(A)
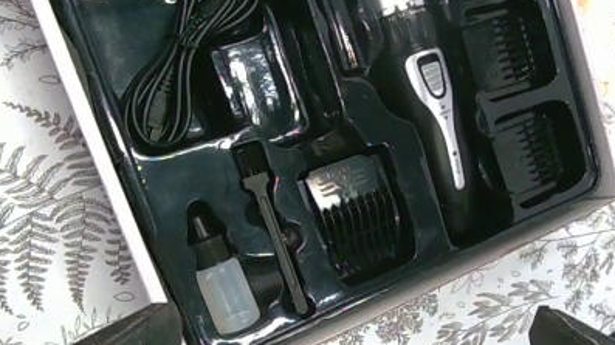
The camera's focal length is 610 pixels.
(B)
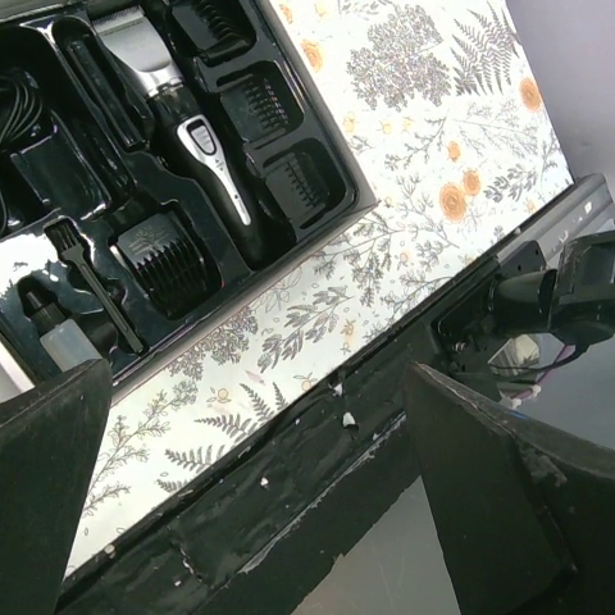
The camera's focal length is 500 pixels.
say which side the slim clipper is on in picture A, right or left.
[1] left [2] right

[2]

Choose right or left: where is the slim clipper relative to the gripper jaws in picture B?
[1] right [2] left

[2]

